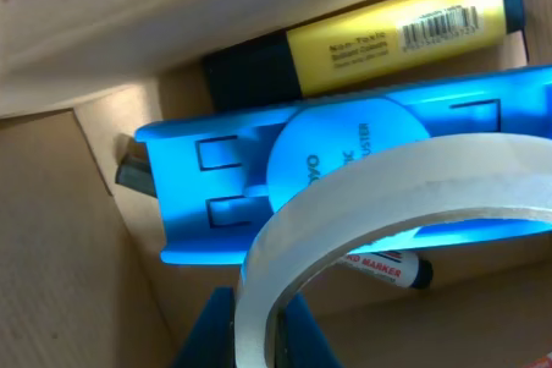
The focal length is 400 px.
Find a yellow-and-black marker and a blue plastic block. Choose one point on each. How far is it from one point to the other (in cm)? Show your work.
Yellow-and-black marker: pixel (442, 21), depth ≈ 13.4 cm
Blue plastic block: pixel (237, 160), depth ≈ 13.6 cm
Offset across the image ≈ 8.4 cm
Depth offset = 13.6 − 13.4 = 0.2 cm
Total distance = √(offset across the image² + depth offset²) = √(8.4² + 0.2²) = 8.4 cm
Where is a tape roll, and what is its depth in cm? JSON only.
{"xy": [451, 179], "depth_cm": 5.9}
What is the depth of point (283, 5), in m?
0.10
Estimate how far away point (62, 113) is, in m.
0.16
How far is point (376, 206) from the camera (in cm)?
6.2
